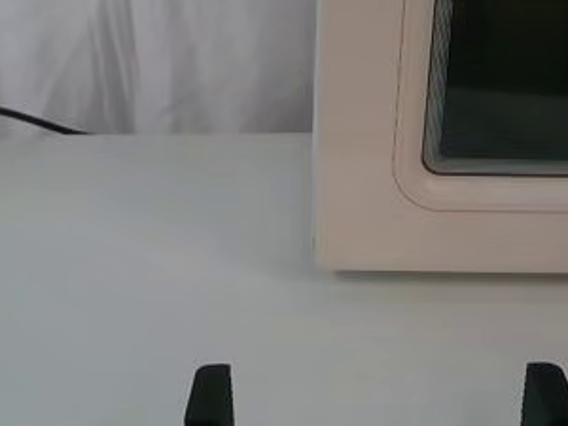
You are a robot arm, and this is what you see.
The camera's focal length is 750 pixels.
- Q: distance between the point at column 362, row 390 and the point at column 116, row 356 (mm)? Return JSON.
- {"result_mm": 120}
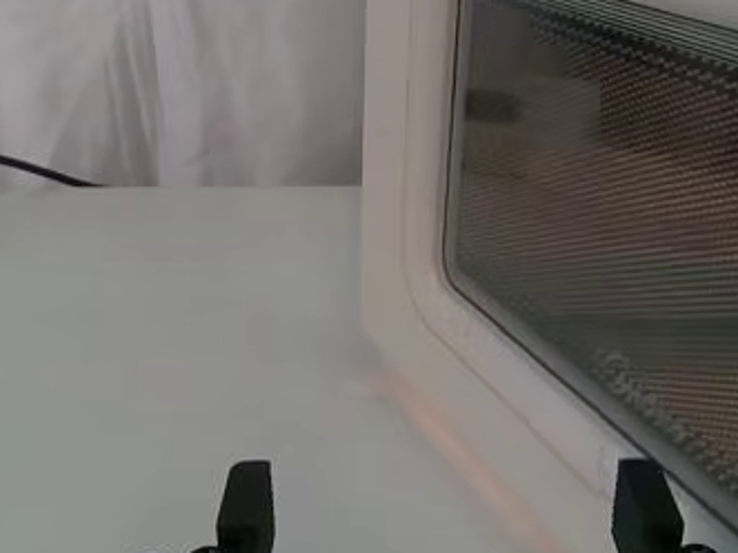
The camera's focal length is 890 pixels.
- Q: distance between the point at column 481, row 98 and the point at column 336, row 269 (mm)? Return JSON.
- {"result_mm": 238}
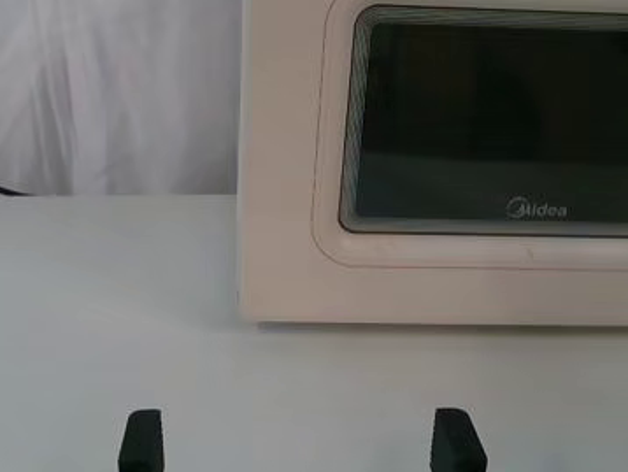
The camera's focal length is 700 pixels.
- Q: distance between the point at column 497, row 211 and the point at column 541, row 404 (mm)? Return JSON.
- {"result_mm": 105}
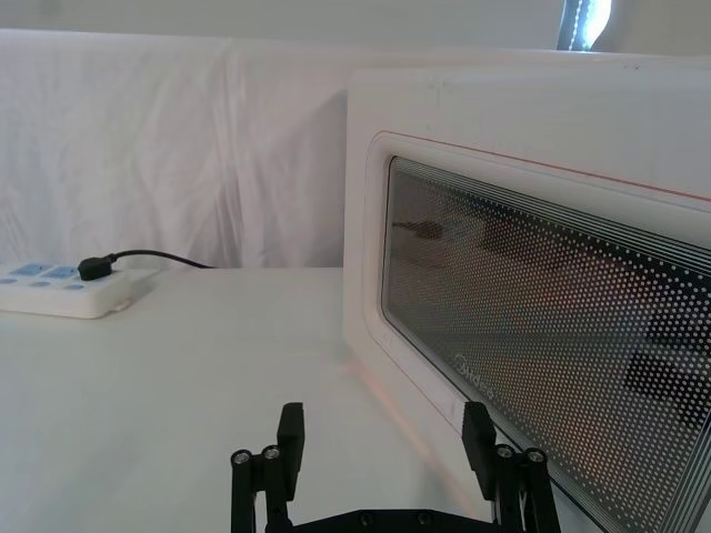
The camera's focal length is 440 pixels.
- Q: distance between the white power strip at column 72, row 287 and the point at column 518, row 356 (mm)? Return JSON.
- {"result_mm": 472}
